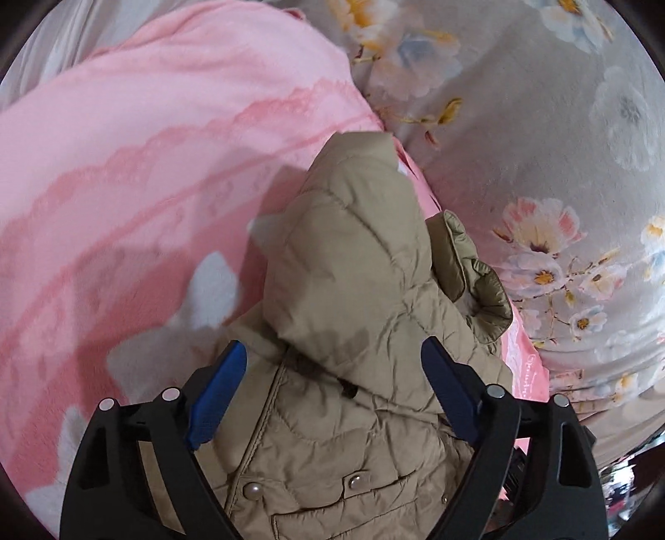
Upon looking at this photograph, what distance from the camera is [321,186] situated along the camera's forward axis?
15.0cm

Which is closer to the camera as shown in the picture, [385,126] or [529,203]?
[529,203]

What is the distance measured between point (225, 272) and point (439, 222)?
293 millimetres

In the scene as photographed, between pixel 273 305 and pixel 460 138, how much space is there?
47.3cm

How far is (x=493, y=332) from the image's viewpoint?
35.7 centimetres

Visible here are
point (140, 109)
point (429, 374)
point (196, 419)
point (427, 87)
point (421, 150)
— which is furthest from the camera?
point (421, 150)

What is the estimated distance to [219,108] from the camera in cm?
21.7

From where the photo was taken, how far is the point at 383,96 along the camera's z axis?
424mm

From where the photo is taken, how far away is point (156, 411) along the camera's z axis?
0.186 feet

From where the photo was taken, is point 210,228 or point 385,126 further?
point 385,126

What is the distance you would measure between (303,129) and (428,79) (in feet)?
0.933

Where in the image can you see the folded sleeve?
[349, 258]

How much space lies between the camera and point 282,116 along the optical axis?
26.7 centimetres

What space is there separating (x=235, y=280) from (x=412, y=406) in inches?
6.20

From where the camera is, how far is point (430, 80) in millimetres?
352

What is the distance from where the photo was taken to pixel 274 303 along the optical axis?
133 millimetres

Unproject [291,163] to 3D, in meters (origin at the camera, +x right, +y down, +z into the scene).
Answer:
(-0.044, -0.116, 0.259)

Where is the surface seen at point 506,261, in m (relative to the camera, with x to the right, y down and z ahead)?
(0.429, -0.019, 0.529)
